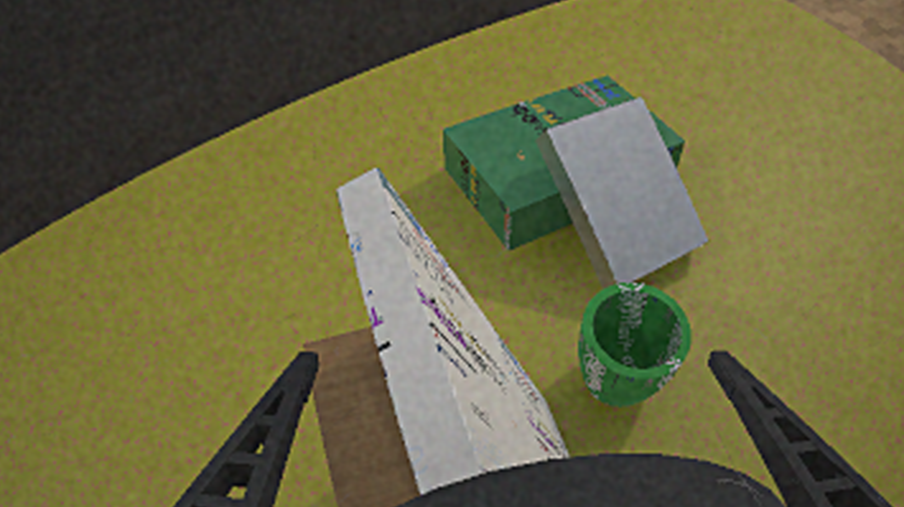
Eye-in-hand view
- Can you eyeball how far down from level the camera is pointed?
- 50 degrees
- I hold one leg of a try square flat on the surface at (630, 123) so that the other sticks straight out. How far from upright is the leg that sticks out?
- 33 degrees
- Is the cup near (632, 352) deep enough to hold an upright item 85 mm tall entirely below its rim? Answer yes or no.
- no
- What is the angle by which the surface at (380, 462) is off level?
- 0 degrees
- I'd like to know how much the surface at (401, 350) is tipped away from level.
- 20 degrees
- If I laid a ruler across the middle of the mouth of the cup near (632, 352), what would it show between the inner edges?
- 41 mm
